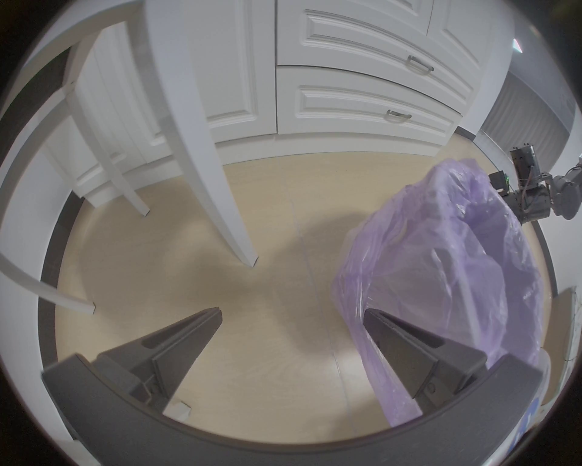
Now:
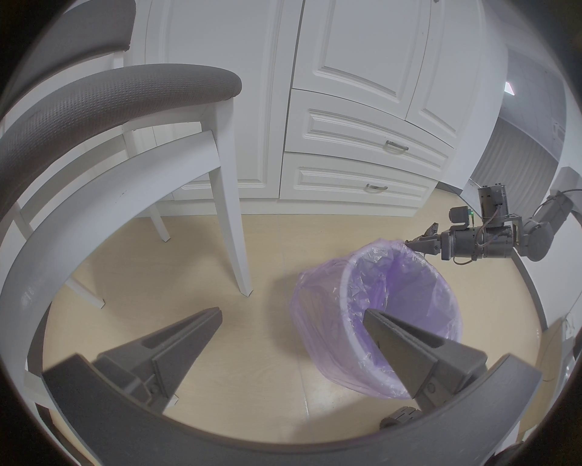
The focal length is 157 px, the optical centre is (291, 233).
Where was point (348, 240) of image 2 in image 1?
[371, 180]
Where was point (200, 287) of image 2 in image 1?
[190, 264]
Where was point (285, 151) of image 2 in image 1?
[279, 65]
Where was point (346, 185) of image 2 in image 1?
[363, 111]
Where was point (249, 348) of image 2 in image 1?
[264, 338]
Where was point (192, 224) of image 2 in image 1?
[173, 188]
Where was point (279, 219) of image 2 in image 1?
[280, 162]
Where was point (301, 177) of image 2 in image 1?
[304, 101]
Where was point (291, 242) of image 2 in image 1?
[300, 187]
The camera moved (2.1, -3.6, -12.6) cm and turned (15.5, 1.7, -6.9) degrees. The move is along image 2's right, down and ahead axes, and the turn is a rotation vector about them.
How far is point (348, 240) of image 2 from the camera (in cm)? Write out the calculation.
In image 1: (371, 180)
Lens distortion: too large to triangulate
Estimated depth: about 59.5 cm
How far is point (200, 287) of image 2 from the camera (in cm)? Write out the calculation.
In image 1: (190, 264)
Lens distortion: too large to triangulate
Estimated depth: about 39.2 cm
